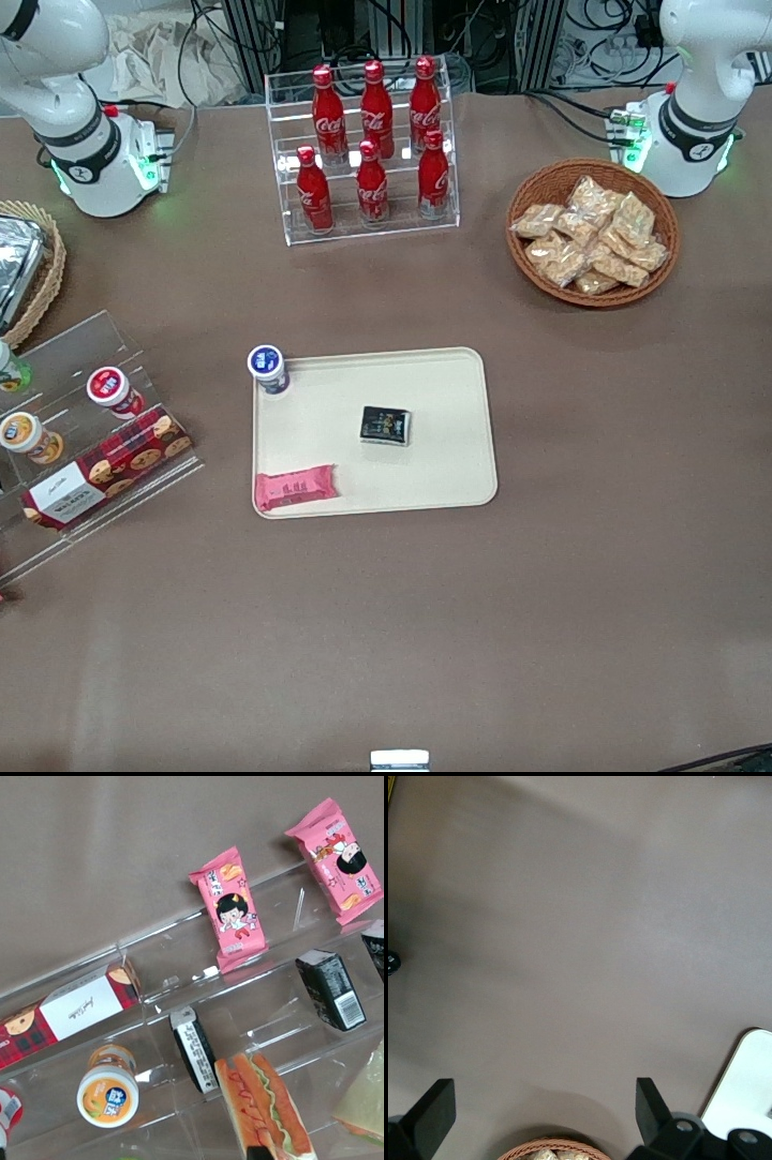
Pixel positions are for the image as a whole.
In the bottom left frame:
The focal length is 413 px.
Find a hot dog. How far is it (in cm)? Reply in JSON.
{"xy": [269, 1110], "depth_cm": 32.3}
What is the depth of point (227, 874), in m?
0.43
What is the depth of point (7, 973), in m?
0.51
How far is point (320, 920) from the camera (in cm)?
50.4
